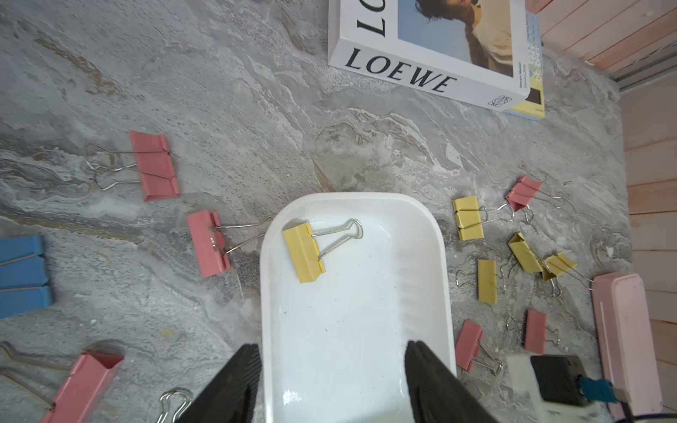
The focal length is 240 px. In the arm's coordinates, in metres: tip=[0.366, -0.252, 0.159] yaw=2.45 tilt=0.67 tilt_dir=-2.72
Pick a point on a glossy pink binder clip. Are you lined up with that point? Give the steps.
Glossy pink binder clip: pixel (78, 397)
Where the gripper would land, going straight down: (285, 291)
Error right in the picture ~ -0.145 m
Error up in the picture ~ -0.059 m
Picture right, in the arm's axes = (cos(yaw), sin(yaw)) = (cos(2.45), sin(2.45)) = (-0.770, 0.638)
Picture up, in the arm's axes = (-sin(yaw), cos(yaw)) = (-0.638, -0.770)
Move = error right * picture right + error up * picture up = -0.145 * (-0.770, 0.638) + (-0.059) * (-0.638, -0.770) = (0.149, -0.047) m
Target = tip + move = (0.366, -0.252) + (0.149, -0.047) = (0.515, -0.299) m
Distance to move = sqrt(0.149**2 + (-0.047)**2) = 0.156 m
Lined up (within 0.02 m)? 0.156 >= 0.02, so no
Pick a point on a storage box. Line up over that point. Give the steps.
Storage box: pixel (412, 43)
Where the gripper would land, going straight down: (285, 291)
Error right in the picture ~ 0.126 m
Error up in the picture ~ 0.240 m
Picture right, in the arm's axes = (cos(yaw), sin(yaw)) = (cos(2.45), sin(2.45)) = (-0.770, 0.638)
Picture up, in the arm's axes = (-sin(yaw), cos(yaw)) = (-0.638, -0.770)
Move = error right * picture right + error up * picture up = 0.126 * (-0.770, 0.638) + 0.240 * (-0.638, -0.770) = (-0.250, -0.104) m
Target = tip + move = (0.366, -0.252) + (-0.250, -0.104) = (0.116, -0.356) m
Distance to move = sqrt((-0.250)**2 + (-0.104)**2) = 0.271 m
Lined up before the move (within 0.02 m)? 0.271 >= 0.02, so no
